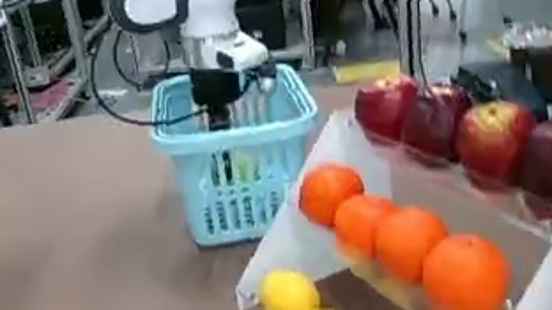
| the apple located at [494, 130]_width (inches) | 2.5 |
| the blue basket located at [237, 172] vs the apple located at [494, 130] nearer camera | apple |
